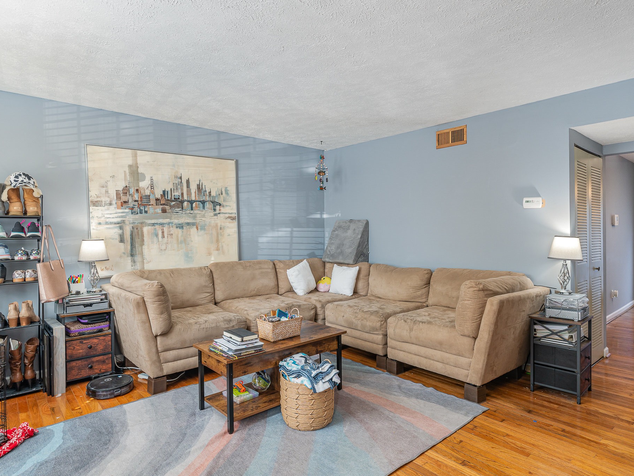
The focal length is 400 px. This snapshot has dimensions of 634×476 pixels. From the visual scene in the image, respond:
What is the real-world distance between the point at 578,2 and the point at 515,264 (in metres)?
2.35

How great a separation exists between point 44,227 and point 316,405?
2827 mm

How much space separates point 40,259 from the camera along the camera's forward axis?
3207mm

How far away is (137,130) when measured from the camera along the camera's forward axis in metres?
4.03

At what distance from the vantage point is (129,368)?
11.6 feet

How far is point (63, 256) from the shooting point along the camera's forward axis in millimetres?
3609

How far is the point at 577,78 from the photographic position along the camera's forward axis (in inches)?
121

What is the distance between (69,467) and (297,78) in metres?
2.87

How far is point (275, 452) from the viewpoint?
7.32 feet

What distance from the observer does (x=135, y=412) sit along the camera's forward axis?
9.02ft

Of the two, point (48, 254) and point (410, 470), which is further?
point (48, 254)

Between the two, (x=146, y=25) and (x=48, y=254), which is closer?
(x=146, y=25)

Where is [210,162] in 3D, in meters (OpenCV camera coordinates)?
(-1.23, -0.88, 4.57)

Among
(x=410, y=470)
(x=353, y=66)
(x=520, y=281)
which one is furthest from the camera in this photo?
(x=520, y=281)

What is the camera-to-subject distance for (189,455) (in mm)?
2203

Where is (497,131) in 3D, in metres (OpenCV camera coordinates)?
(1.78, -1.04, 3.89)

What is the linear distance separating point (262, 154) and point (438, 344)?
3178 mm

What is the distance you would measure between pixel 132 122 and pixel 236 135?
1.19m

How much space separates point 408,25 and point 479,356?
2.27 metres

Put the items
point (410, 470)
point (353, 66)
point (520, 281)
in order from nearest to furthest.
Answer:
1. point (410, 470)
2. point (353, 66)
3. point (520, 281)

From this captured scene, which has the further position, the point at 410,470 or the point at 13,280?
the point at 13,280

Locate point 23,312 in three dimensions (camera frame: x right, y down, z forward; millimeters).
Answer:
(-2299, 586, 3086)

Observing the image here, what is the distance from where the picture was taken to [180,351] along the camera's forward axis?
321cm
